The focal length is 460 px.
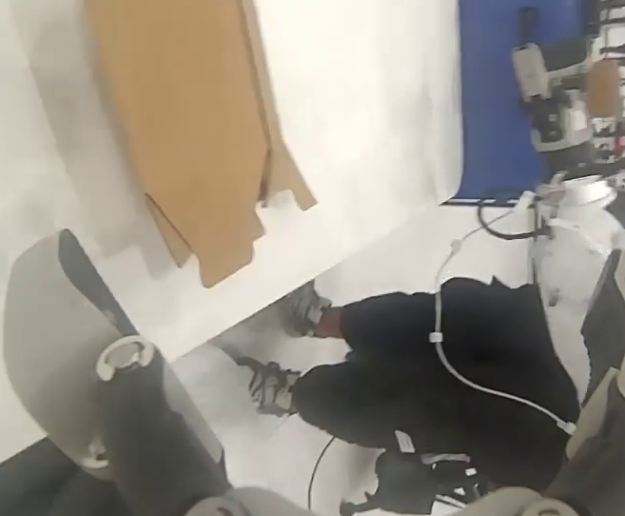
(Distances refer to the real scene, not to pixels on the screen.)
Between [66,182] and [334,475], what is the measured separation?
1766 millimetres

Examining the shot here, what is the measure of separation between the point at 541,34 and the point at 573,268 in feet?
1.121

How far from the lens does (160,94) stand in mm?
205

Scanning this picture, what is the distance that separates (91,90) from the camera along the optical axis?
0.225m

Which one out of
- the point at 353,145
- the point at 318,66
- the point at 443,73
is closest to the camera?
the point at 318,66

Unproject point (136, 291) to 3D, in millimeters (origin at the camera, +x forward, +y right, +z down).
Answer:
(253, -90, 17)

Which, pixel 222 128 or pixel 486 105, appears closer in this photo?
pixel 222 128

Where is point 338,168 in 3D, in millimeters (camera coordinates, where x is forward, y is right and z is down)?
(398, 23, -79)

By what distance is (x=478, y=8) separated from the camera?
1.956ft

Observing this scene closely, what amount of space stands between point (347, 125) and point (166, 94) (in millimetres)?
225

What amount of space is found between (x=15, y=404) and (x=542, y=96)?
17.62 inches

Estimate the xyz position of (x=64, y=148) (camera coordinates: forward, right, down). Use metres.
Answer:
(0.218, -0.111, -0.049)

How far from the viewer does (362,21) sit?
413 millimetres

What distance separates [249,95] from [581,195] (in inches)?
13.77

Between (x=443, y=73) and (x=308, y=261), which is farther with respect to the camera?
(x=443, y=73)

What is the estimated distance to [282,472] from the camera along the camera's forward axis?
4.858 feet

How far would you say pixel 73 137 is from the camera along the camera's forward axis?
0.220 meters

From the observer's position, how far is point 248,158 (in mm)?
256

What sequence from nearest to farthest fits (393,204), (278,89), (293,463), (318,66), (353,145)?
(278,89)
(318,66)
(353,145)
(393,204)
(293,463)

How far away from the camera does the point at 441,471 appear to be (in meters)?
1.671

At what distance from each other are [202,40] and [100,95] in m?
0.056

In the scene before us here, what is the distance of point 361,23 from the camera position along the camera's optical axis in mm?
411

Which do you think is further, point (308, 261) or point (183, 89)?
point (308, 261)
